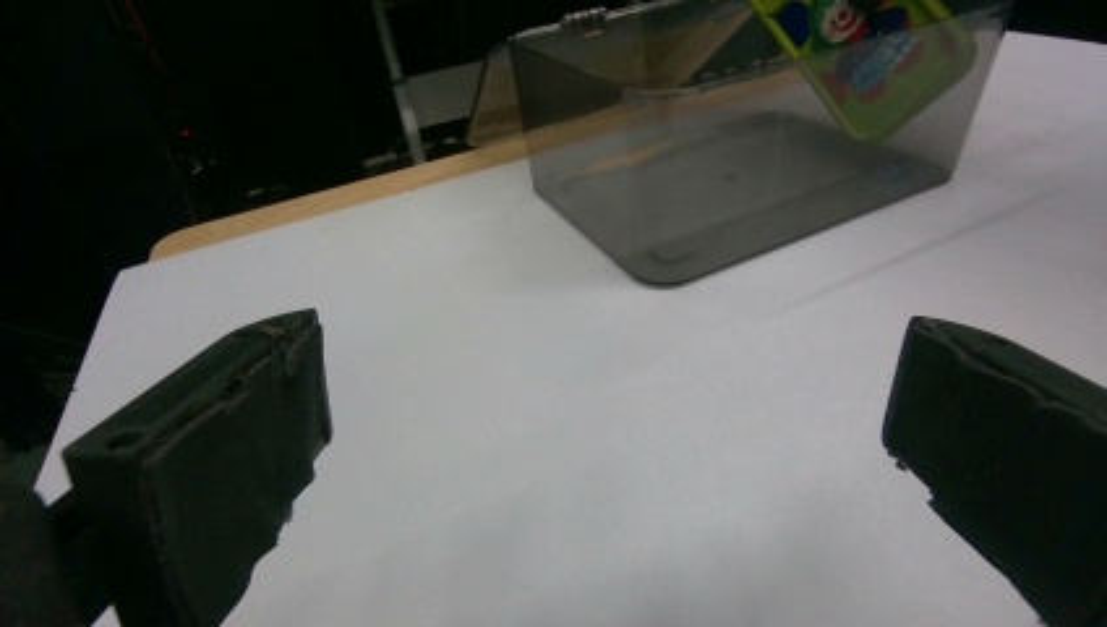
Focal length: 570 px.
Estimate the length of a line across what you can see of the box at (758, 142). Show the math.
Real size: about 25.2 cm
Edges: (528, 142), (962, 142)
Size in the image = 962 - 528 = 434 px
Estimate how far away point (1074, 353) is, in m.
0.22
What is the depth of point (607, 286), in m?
0.30
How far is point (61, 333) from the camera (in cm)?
122.4
